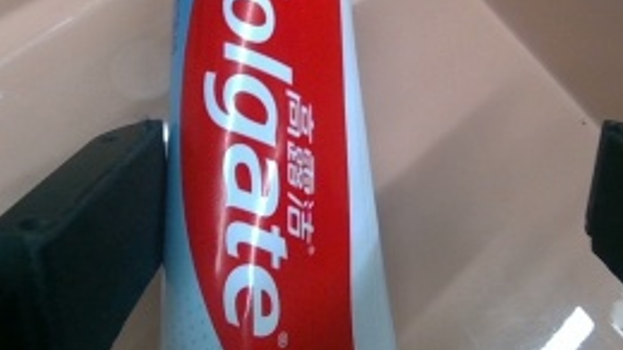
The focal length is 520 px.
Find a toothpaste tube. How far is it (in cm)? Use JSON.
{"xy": [279, 322], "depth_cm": 8.2}
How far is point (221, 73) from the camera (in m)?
0.09
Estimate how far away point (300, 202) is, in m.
0.09
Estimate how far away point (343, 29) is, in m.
0.10
